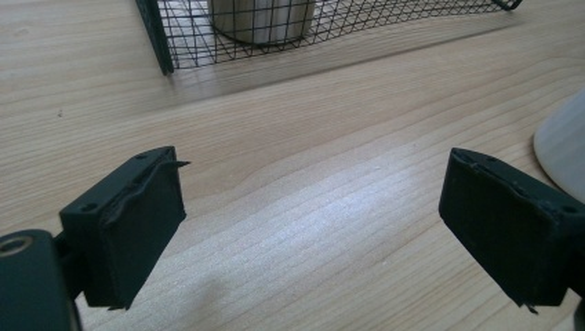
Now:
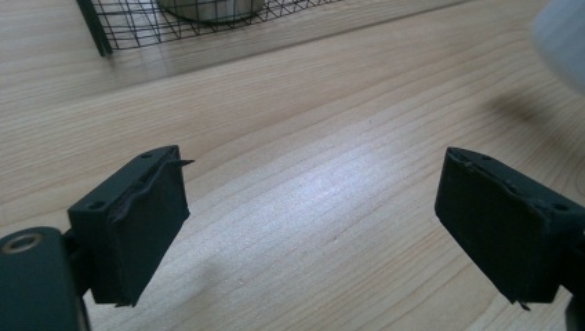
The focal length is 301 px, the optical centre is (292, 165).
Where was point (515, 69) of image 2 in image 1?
[560, 96]
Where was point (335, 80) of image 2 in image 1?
[380, 103]
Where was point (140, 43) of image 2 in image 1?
[197, 63]
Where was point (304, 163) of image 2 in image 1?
[351, 183]
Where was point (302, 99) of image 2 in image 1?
[348, 121]
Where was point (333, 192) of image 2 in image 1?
[380, 213]
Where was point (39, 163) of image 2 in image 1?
[109, 172]
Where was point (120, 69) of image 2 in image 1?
[179, 87]
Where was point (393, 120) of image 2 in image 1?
[438, 144]
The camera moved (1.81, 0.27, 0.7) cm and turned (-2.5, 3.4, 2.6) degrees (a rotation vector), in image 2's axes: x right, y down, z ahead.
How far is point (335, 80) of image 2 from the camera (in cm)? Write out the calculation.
Match in image 1: (380, 103)
Lens distortion: small
Without the rotation = (380, 103) rotated by (2.5, -3.4, -2.6) degrees = (359, 87)
Shift in x = 359 - 335 = 24 px
Pixels from centre = 359 - 292 = 67 px
Depth = (focal length * move right - pixels from centre * move ahead) / shift = (301 * 1.81 - 67 * 0.7) / 24 = (544.81 - 46.9) / 24 = 497.91 / 24 = 20.7 cm
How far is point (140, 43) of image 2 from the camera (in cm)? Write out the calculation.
Match in image 1: (197, 63)
Lens distortion: small
Without the rotation = (197, 63) rotated by (2.5, -3.4, -2.6) degrees = (170, 51)
Shift in x = 170 - 140 = 30 px
Pixels from centre = 170 - 292 = -122 px
Depth = (focal length * move right - pixels from centre * move ahead) / shift = (301 * 1.81 - (-122) * 0.7) / 30 = (544.81 - (-85.4)) / 30 = 630.21 / 30 = 21.0 cm
